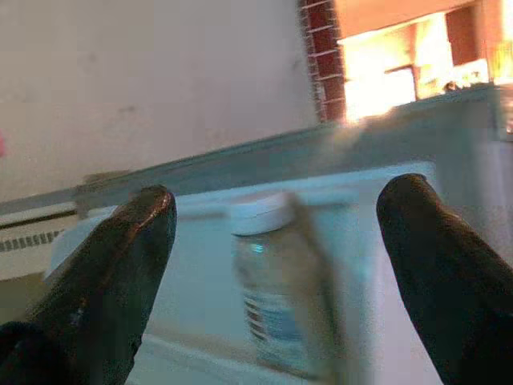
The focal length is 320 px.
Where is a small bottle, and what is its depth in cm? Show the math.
Pixel: (278, 269)
Endpoints: (244, 300), (324, 280)
Apparent size = sqrt((324 - 244)^2 + (300 - 280)^2) = 82 px
True size ≈ 4.4 cm
Depth = focal length * true size / apparent size = 320 * 4.4 / 82 = 17.2 cm
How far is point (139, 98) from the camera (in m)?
0.823
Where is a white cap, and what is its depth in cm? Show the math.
Pixel: (259, 212)
Endpoints: (230, 219), (292, 206)
Apparent size = sqrt((292 - 230)^2 + (219 - 206)^2) = 63 px
True size ≈ 3.4 cm
Depth = focal length * true size / apparent size = 320 * 3.4 / 63 = 17.3 cm
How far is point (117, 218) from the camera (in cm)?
7.8
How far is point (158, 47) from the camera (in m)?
0.820
